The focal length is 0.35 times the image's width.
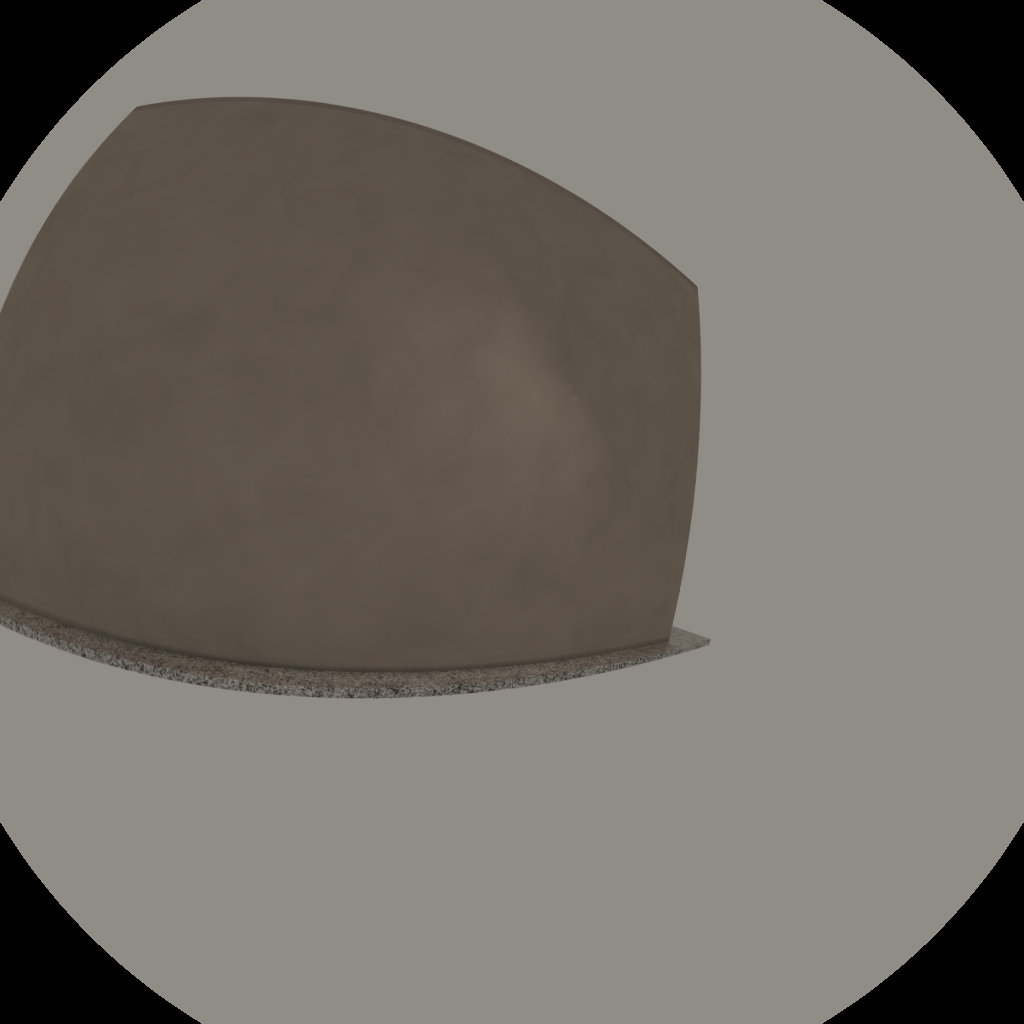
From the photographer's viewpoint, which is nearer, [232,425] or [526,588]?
[232,425]

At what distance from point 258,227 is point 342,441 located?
3.698ft

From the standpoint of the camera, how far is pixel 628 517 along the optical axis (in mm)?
2066

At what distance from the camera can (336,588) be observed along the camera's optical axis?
4.287 feet

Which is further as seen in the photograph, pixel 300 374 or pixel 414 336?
pixel 414 336

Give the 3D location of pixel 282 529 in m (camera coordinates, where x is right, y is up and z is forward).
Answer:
(-0.878, -0.067, 1.189)

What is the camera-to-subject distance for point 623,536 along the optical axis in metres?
2.056

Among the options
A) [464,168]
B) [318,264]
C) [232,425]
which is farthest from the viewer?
[464,168]

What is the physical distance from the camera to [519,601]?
173.2 cm

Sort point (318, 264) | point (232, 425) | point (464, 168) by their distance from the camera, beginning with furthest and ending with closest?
point (464, 168)
point (318, 264)
point (232, 425)

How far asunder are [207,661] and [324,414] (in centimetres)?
113.3

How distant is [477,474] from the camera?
157.7 centimetres

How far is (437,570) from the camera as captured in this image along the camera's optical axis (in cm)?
151.7

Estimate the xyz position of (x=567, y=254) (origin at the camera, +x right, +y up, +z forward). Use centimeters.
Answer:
(32.7, 151.7, 173.4)

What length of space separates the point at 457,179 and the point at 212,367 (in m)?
1.569

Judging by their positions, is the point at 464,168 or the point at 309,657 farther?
the point at 464,168

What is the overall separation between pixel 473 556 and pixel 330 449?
2.513 feet

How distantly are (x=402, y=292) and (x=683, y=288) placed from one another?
227.6 centimetres

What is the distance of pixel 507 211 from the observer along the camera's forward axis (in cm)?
152.4

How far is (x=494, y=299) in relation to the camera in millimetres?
1543

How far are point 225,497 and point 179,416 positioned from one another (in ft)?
1.275

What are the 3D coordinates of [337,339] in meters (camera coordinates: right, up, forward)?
(-0.704, 0.696, 1.224)

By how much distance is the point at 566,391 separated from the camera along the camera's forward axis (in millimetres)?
1782
